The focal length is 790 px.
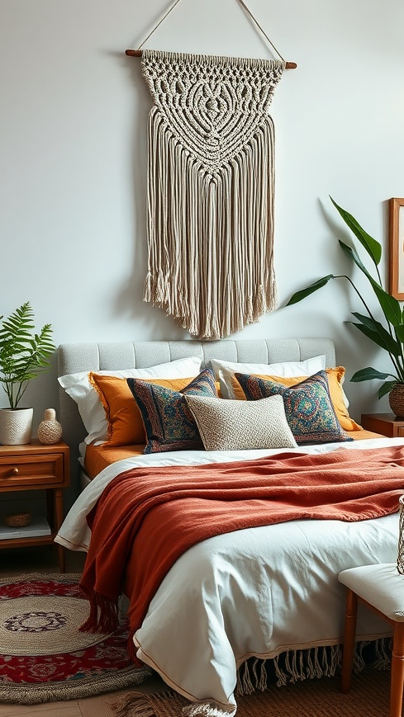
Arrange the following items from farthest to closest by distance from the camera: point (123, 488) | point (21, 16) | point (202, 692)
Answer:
point (21, 16) → point (123, 488) → point (202, 692)

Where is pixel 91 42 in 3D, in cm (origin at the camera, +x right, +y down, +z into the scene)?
(-58, -165, 412)

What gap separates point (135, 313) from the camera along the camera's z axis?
4.28 meters

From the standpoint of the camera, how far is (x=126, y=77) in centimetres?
419

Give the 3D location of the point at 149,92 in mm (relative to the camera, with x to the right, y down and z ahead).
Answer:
(-281, -1415, 4216)

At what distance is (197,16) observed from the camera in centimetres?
428

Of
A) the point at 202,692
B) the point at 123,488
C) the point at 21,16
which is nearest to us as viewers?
the point at 202,692

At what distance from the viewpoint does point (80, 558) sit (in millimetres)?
3996

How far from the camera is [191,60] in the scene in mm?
4227

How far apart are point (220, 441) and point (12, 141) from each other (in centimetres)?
188

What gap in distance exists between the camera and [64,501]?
4.11 meters

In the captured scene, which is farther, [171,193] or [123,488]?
[171,193]

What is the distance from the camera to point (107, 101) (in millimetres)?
4165

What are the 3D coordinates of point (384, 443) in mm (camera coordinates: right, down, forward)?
(837, 390, 3640)

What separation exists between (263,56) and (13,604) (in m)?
3.15

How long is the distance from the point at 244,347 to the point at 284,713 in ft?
7.57

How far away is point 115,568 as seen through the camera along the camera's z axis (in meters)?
2.75

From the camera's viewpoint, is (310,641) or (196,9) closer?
(310,641)

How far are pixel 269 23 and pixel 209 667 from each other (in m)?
3.56

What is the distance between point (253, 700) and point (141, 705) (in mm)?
344

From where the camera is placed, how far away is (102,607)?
9.59 ft

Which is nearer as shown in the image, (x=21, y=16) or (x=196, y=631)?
(x=196, y=631)

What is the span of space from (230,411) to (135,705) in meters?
1.39
